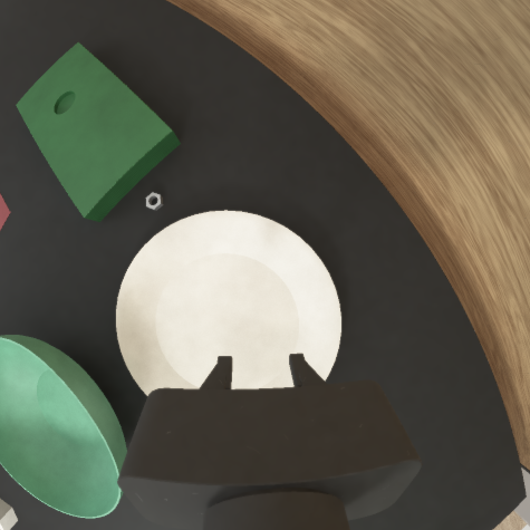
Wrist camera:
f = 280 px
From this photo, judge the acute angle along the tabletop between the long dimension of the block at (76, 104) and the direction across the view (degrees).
~48 degrees
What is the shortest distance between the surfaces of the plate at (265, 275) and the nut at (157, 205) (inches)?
~0.9 inches
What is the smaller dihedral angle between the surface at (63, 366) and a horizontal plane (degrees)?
~82 degrees
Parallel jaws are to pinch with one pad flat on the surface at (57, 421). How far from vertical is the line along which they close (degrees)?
~0 degrees
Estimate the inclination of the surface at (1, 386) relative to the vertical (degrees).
~37 degrees
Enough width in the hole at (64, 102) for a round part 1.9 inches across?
no
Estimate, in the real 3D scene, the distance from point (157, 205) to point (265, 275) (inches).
~4.1 inches
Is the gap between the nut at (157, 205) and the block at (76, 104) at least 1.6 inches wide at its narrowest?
no
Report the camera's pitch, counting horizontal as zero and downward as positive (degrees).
~88 degrees
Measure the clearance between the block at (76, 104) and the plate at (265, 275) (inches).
~2.1 inches
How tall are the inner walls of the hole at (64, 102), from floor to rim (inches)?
~0.2 inches
